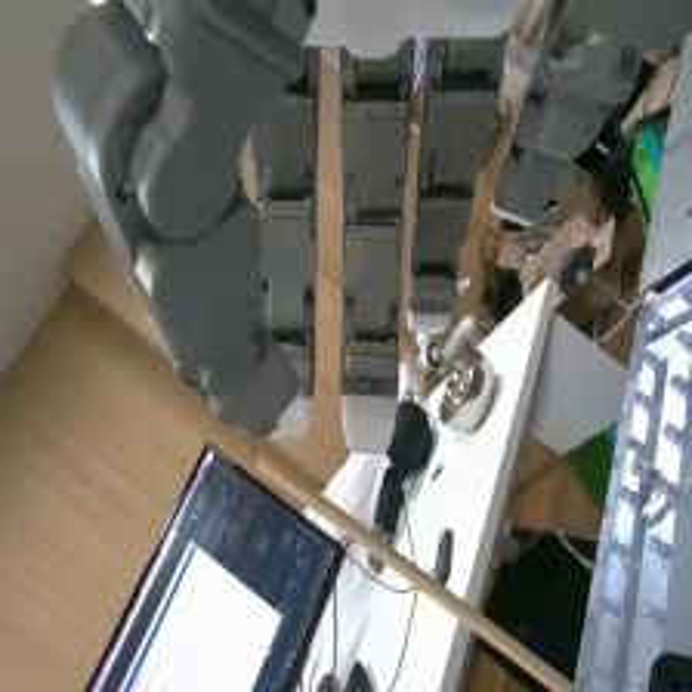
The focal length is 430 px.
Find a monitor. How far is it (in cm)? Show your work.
Pixel: (236, 588)
Opposite edges: (150, 567), (308, 645)
Span in pixels = √((308 - 150)² + (645 - 567)²) = 176 px
Actual span ≈ 32.0 cm
Distance = focal length · actual span / span in pixels = 430 · 32.0 / 176 = 78.2 cm
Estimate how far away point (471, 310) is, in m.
3.15
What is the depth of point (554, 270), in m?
2.07
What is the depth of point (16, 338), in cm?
236.1
